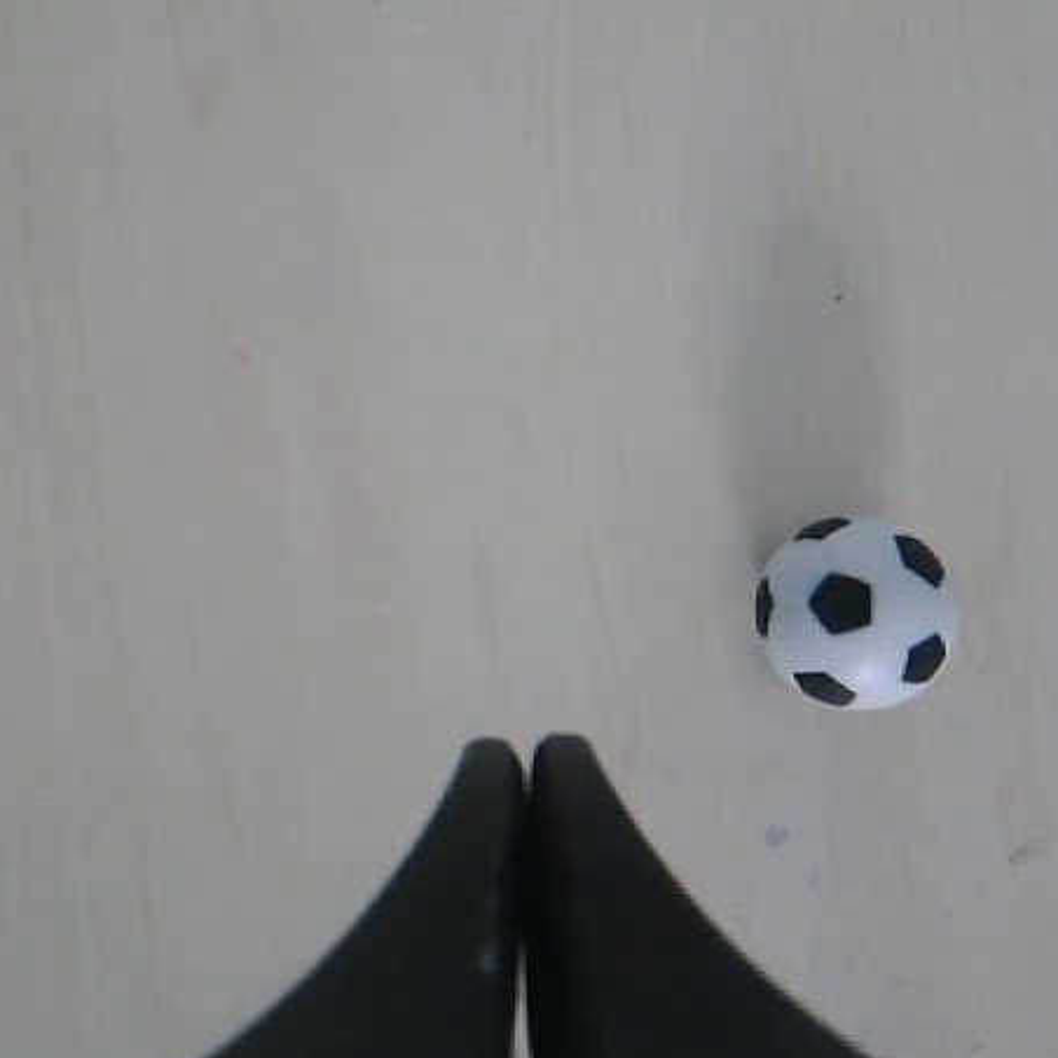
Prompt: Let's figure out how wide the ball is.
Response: Roughly 3.4cm

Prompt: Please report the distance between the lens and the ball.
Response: Roughly 19.7cm

